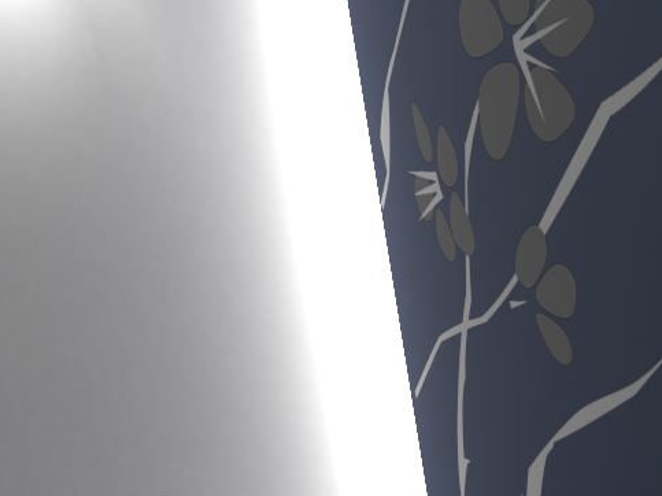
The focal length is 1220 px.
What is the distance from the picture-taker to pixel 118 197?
472 cm

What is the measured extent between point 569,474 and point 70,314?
78.8 inches

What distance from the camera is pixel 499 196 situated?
148 inches

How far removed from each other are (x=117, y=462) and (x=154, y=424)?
0.20 m

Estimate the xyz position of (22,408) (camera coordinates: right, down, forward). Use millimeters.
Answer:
(-1155, 604, 4527)

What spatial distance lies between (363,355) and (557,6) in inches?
80.5

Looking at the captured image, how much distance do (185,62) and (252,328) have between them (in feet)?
3.62

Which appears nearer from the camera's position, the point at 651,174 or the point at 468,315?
the point at 651,174

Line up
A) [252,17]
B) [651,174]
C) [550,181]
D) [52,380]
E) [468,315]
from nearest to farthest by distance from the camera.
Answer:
[651,174], [550,181], [468,315], [52,380], [252,17]

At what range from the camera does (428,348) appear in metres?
4.46

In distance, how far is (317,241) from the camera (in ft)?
16.2

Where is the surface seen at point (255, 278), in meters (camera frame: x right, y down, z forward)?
(-0.30, 0.12, 4.86)

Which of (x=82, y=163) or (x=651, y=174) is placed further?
(x=82, y=163)

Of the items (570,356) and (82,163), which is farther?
(82,163)

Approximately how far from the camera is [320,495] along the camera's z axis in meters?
4.84

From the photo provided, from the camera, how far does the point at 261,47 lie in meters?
4.97

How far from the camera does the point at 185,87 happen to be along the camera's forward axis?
4.85 meters

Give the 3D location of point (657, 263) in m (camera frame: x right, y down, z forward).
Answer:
(0.79, 0.04, 3.03)

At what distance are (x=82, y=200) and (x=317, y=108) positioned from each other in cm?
105

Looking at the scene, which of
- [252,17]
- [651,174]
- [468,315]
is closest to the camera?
[651,174]

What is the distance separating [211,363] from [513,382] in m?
1.38

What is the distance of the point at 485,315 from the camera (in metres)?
3.97

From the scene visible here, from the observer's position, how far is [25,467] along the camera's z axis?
4510mm
